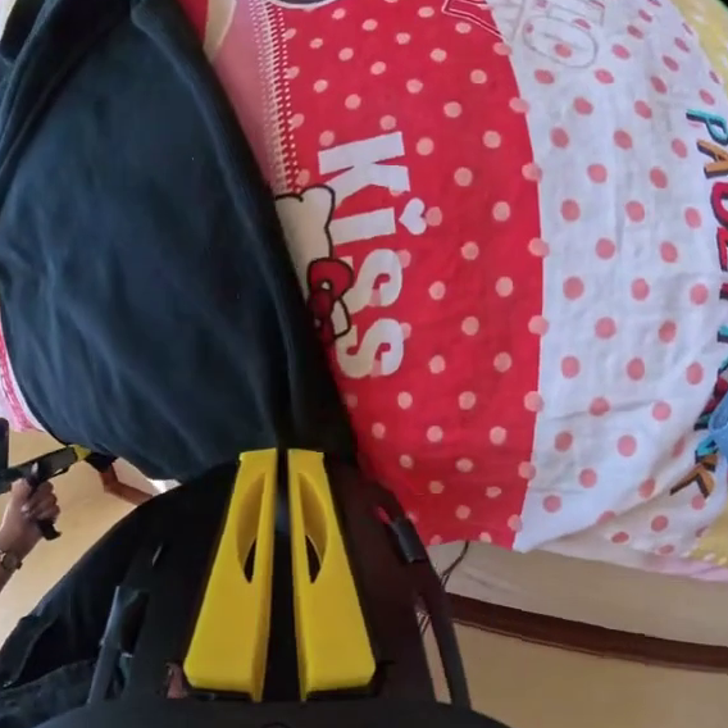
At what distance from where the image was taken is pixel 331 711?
0.037 m

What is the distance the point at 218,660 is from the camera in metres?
0.045

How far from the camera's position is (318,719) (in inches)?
1.37

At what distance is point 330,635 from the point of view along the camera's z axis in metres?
0.055

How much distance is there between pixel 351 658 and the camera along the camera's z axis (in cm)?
5.1

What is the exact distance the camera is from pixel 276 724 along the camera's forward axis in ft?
0.108
